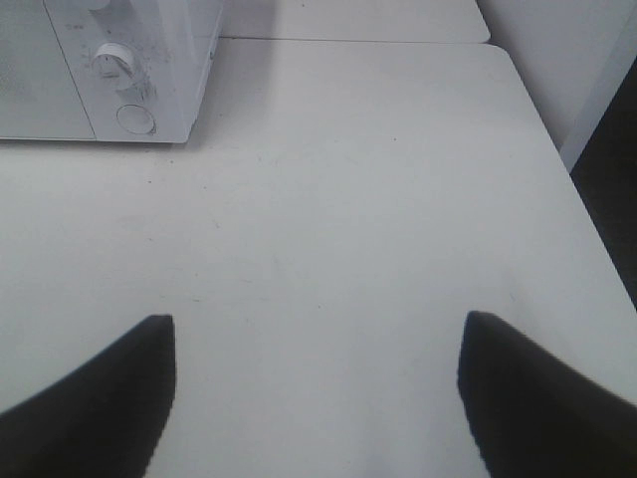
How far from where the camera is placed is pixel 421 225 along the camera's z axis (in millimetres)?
472

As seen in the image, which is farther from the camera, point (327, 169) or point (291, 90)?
point (291, 90)

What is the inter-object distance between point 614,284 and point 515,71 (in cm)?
34.2

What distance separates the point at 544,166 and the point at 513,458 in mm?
496

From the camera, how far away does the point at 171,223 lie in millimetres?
466

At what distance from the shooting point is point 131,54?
1.441 feet

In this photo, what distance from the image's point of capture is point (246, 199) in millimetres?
488

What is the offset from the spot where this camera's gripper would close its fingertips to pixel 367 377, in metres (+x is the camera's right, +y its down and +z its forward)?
(0.036, 0.086, 0.247)

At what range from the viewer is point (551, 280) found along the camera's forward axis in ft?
1.424

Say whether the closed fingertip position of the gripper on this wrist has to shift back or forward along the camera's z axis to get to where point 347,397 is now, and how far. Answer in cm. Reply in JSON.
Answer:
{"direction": "forward", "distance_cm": 23.7}

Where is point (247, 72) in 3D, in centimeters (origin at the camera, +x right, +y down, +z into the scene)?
(-9.1, -18.9, 63.9)

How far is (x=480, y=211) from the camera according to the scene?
19.19 inches

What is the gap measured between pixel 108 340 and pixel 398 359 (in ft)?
0.731

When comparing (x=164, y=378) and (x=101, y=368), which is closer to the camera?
(x=101, y=368)

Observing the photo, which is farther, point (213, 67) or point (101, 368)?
point (213, 67)

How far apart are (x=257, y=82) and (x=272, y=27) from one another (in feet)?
0.455

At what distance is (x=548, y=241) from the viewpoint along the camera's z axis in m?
0.464

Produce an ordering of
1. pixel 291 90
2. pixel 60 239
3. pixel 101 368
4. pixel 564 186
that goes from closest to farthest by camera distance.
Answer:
pixel 101 368, pixel 60 239, pixel 564 186, pixel 291 90

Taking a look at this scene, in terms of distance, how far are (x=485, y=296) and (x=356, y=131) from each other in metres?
0.240

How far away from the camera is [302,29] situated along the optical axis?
2.351 ft

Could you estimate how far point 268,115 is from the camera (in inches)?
22.91

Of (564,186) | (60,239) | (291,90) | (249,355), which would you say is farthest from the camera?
(291,90)

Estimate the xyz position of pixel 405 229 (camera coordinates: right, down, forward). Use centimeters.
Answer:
(8.2, 0.9, 46.8)

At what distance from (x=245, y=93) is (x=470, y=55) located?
315mm

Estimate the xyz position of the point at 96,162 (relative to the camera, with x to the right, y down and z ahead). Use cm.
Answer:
(-23.1, -5.9, 52.0)

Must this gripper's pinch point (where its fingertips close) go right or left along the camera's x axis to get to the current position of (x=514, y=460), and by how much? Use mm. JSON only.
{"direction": "right", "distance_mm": 37}

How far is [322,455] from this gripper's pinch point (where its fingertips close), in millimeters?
245
